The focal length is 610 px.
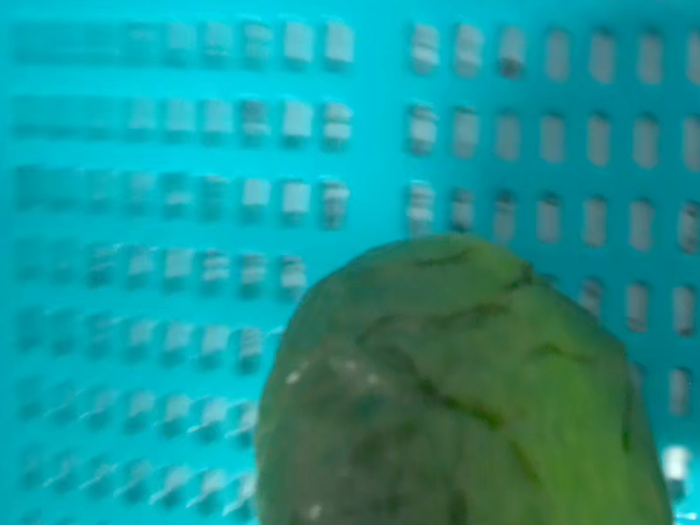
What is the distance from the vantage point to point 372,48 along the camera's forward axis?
12.0cm

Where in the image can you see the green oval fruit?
(469,403)

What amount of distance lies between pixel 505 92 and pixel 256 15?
0.05 m

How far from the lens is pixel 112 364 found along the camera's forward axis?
15.3cm

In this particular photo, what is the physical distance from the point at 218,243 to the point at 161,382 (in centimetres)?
3.2

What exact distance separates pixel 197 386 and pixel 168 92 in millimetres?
60

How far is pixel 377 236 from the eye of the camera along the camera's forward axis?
0.414 feet

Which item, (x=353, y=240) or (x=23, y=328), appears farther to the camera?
(x=23, y=328)

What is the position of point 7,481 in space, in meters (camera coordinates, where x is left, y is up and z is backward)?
(0.075, -0.045, -0.168)

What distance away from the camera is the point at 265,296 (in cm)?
13.7

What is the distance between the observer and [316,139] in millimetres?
127

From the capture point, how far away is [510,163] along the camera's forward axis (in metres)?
0.11

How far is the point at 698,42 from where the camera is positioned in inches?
3.85

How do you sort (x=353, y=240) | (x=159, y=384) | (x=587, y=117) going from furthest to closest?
(x=159, y=384) → (x=353, y=240) → (x=587, y=117)

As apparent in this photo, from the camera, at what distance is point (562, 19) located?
10.5 centimetres

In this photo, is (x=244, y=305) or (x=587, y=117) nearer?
(x=587, y=117)

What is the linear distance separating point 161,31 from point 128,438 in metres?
0.08

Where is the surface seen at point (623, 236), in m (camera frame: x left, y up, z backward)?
(-0.052, 0.004, -0.109)
